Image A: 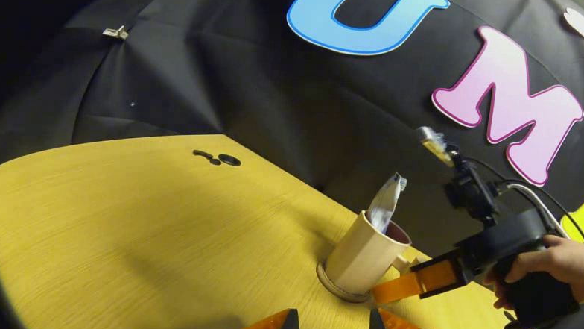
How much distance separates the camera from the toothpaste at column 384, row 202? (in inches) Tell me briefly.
Maybe 10 in.

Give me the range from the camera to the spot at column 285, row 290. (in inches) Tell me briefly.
It's 8 in away.

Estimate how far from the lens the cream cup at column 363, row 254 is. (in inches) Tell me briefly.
It's roughly 9 in from the lens.

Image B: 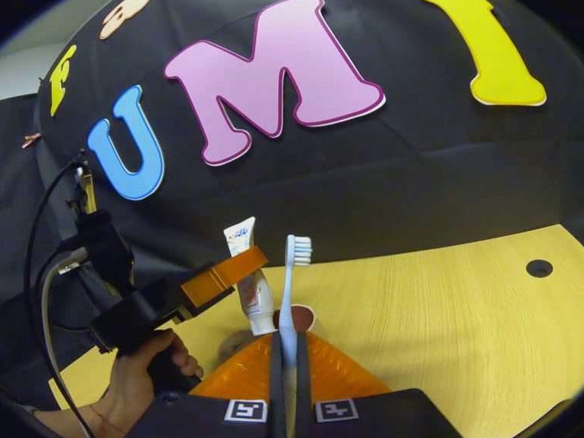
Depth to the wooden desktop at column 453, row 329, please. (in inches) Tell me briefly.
It's roughly 9 in from the lens.

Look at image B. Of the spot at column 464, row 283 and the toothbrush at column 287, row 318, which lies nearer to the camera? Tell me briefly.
Closer: the toothbrush at column 287, row 318

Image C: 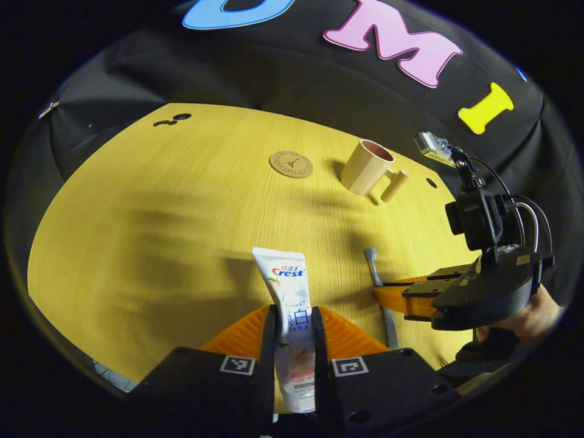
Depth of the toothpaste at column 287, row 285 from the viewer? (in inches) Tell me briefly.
It's about 5 in away.

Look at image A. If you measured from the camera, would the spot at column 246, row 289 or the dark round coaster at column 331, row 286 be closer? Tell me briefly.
the spot at column 246, row 289

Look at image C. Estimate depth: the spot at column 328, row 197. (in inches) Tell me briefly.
About 13 in.

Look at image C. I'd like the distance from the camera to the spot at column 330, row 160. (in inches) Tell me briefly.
The camera is 17 in from the spot at column 330, row 160.

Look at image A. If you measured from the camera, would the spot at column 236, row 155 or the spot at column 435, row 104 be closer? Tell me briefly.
The spot at column 435, row 104 is nearer.

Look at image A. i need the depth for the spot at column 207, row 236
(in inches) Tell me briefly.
The camera is 10 in from the spot at column 207, row 236.

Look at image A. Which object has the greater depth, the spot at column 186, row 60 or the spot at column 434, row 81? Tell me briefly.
It's the spot at column 186, row 60.

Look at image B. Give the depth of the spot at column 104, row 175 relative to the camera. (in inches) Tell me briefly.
Approximately 23 in.

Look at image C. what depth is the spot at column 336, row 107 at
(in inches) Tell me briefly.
Somewhere near 20 in.

